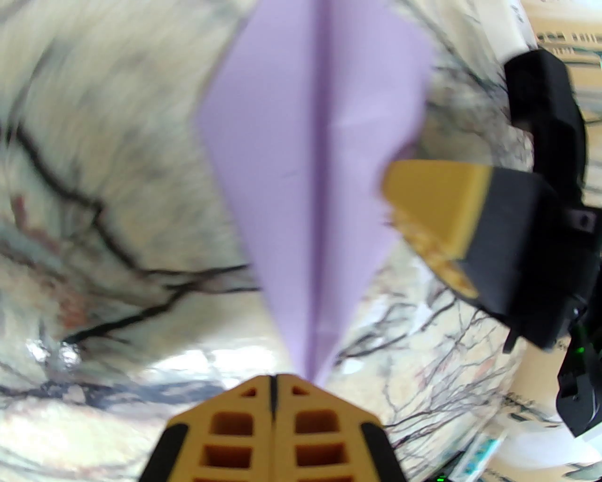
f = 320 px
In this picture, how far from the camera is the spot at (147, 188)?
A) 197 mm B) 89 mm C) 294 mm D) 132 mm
B

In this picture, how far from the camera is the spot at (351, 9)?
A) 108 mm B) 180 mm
A

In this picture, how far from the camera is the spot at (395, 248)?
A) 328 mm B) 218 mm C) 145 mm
C

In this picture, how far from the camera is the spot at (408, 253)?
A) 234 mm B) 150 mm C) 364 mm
B

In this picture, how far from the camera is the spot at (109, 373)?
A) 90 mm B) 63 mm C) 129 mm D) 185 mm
A

